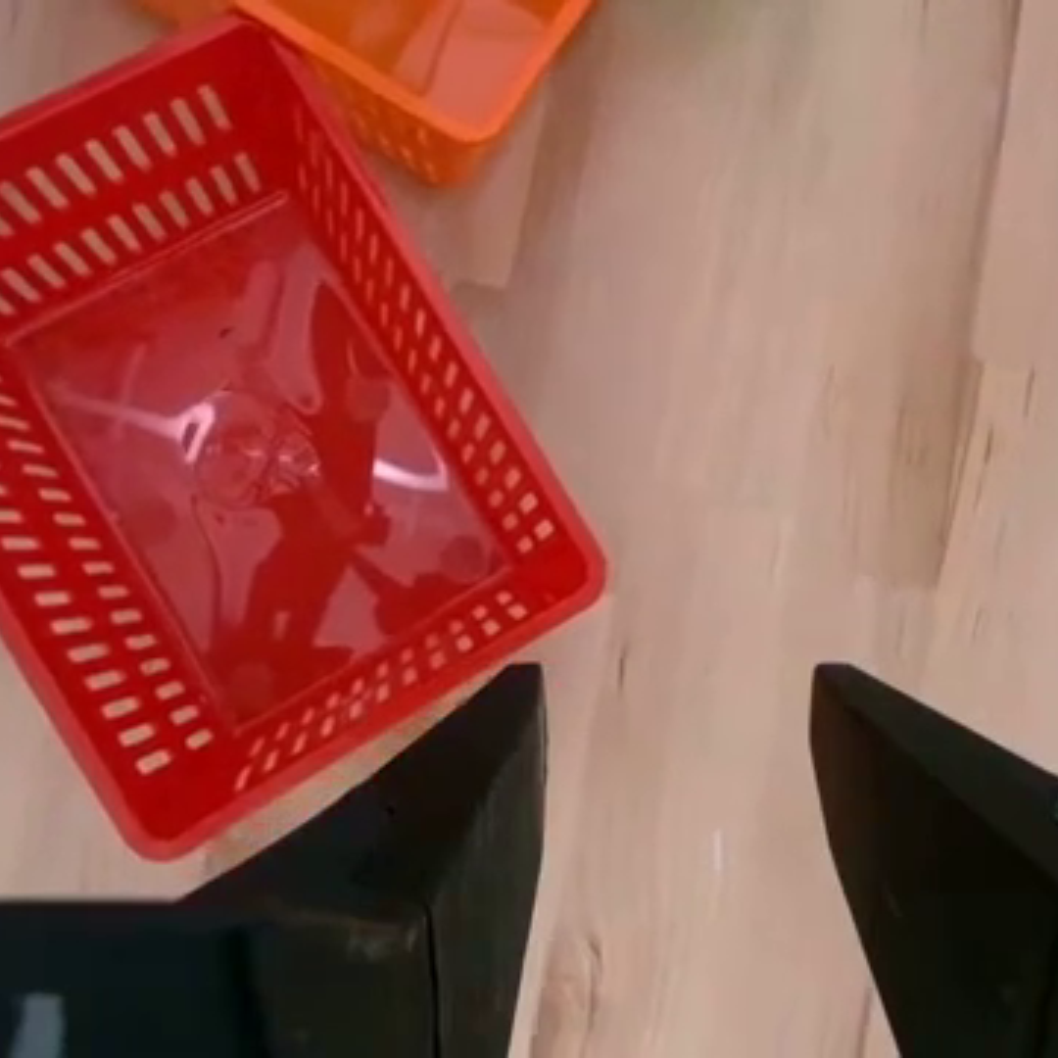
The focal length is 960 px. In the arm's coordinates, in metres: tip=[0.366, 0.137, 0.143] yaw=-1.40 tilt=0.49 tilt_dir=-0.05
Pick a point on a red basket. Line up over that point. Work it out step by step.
Red basket: at (260, 518)
Where the gripper would land: (581, 673)
Error right in the image ≈ -0.084 m
Error up in the image ≈ 0.039 m
Image right, in the arm's axes = (cos(yaw), sin(yaw)) = (cos(-1.40), sin(-1.40)) = (0.170, -0.985)
Image up, in the arm's axes = (-sin(yaw), cos(yaw)) = (0.985, 0.170)
Move = error right · image right + error up · image up = -0.084 · (0.170, -0.985) + 0.039 · (0.985, 0.170) = (0.024, 0.089) m
Target = tip + move = (0.366, 0.137) + (0.024, 0.089) = (0.390, 0.226) m
Length of the move = √(0.024² + 0.089²) = 0.092 m
Already lined up (within 0.02 m)? 0.092 ≥ 0.02, so no
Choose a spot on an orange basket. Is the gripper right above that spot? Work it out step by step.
Orange basket: at (427, 63)
Where the gripper would land: (581, 673)
Error right in the image ≈ -0.045 m
Error up in the image ≈ 0.167 m
Image right, in the arm's axes = (cos(yaw), sin(yaw)) = (cos(-1.40), sin(-1.40)) = (0.170, -0.985)
Image up, in the arm's axes = (-sin(yaw), cos(yaw)) = (0.985, 0.170)
Move = error right · image right + error up · image up = -0.045 · (0.170, -0.985) + 0.167 · (0.985, 0.170) = (0.157, 0.073) m
Target = tip + move = (0.366, 0.137) + (0.157, 0.073) = (0.523, 0.210) m
Length of the move = √(0.157² + 0.073²) = 0.173 m
Lined up (within 0.02 m)? 0.173 ≥ 0.02, so no
